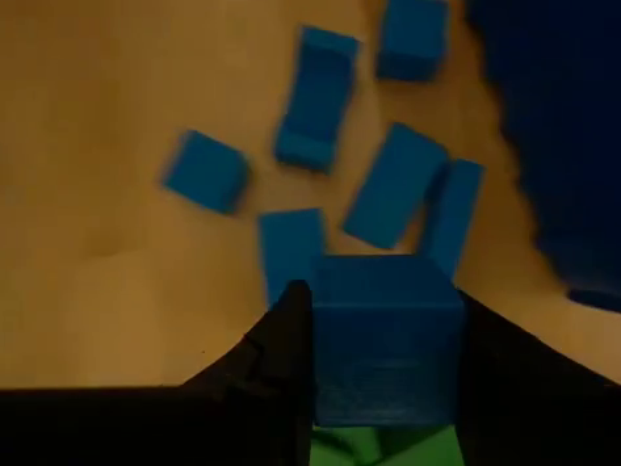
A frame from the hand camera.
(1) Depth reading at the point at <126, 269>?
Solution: 22.1 cm
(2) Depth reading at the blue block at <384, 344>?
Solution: 8.2 cm
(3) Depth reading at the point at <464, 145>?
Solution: 22.7 cm
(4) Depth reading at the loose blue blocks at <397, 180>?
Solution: 20.5 cm
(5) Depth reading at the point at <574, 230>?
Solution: 18.2 cm
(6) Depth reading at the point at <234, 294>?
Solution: 22.2 cm
